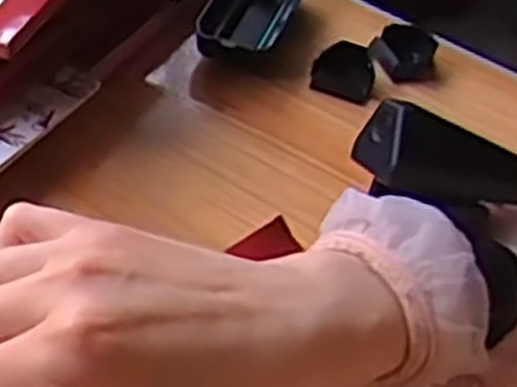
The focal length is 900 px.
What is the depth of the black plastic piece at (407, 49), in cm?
58.9
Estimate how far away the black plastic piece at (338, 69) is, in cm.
57.1
